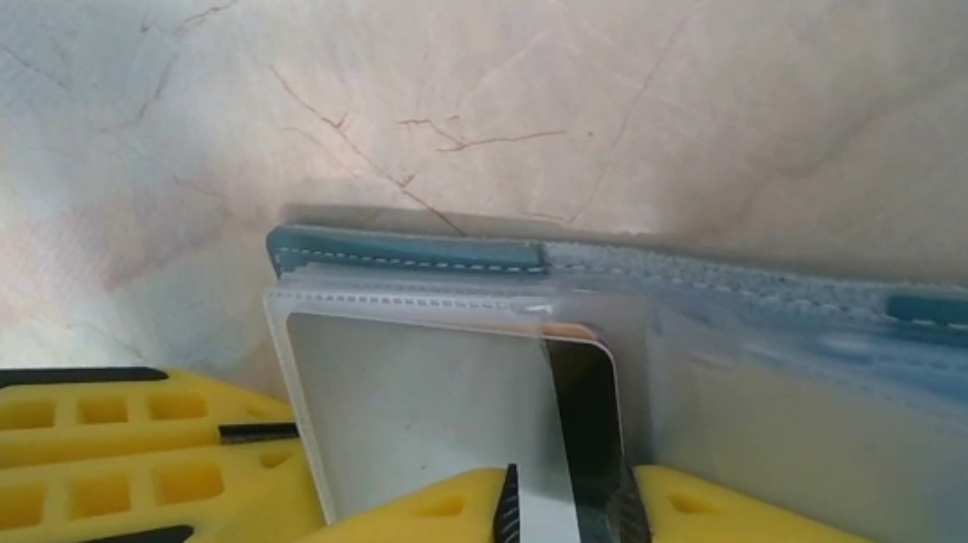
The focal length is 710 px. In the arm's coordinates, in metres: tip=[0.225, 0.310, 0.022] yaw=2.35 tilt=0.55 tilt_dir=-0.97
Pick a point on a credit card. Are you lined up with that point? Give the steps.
Credit card: at (589, 405)
Going straight down, the gripper lands at: (580, 486)
Gap right in the image: about 0.000 m
Gap up in the image: about 0.013 m
Image right, in the arm's axes = (cos(yaw), sin(yaw)) = (cos(2.35), sin(2.35)) = (-0.703, 0.711)
Image up, in the arm's axes = (-sin(yaw), cos(yaw)) = (-0.711, -0.703)
Move = gap right * image right + gap up * image up = 0.000 * (-0.703, 0.711) + 0.013 * (-0.711, -0.703) = (-0.009, -0.009) m
Target = tip + move = (0.225, 0.310) + (-0.009, -0.009) = (0.216, 0.301) m
Distance to move = sqrt((-0.009)^2 + (-0.009)^2) = 0.013 m
Lined up (within 0.02 m)? 0.013 < 0.02, so yes
